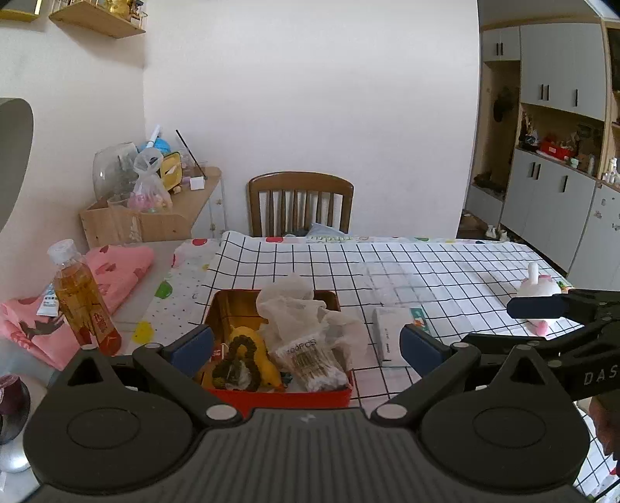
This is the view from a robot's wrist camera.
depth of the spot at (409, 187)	1.36m
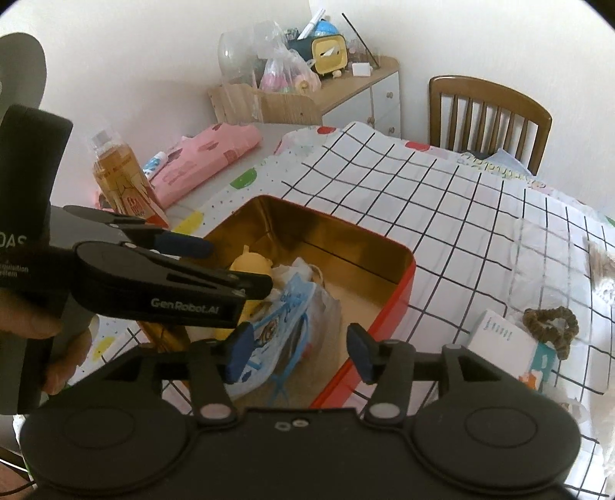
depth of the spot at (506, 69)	0.60m
